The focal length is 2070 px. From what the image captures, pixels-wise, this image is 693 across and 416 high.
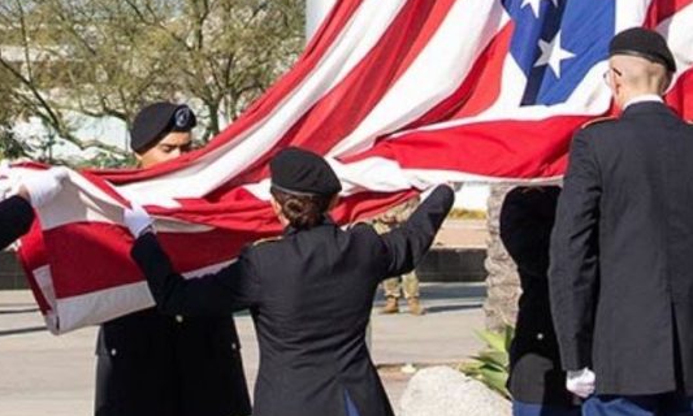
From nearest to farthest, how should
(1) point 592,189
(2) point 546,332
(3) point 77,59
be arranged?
(1) point 592,189
(2) point 546,332
(3) point 77,59

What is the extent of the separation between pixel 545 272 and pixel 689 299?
1.06 metres

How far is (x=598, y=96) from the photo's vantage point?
734cm

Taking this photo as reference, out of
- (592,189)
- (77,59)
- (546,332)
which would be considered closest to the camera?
(592,189)

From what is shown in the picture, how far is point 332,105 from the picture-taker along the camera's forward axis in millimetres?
7557

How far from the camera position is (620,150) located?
6.35m

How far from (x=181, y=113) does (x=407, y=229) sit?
3.17 feet

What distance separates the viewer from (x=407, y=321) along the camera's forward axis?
24.9m

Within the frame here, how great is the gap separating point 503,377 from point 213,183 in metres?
5.66

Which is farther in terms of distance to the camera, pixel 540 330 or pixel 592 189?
pixel 540 330

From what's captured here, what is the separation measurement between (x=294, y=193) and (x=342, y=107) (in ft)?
3.72

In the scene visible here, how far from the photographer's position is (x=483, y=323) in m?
24.6

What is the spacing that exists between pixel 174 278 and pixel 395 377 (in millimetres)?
11267

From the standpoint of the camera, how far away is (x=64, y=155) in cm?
2951

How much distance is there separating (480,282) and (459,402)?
23058mm

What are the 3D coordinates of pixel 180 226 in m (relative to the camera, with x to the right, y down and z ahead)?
(-0.58, 0.07, 7.24)

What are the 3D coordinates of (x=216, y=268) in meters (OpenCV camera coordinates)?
(-0.46, 0.21, 7.31)

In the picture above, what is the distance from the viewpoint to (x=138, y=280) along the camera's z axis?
706 cm

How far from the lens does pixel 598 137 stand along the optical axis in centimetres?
639

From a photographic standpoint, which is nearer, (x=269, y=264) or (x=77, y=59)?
(x=269, y=264)

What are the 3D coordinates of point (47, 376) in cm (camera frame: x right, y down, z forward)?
(-263, 148, 1825)

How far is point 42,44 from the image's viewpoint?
27454mm
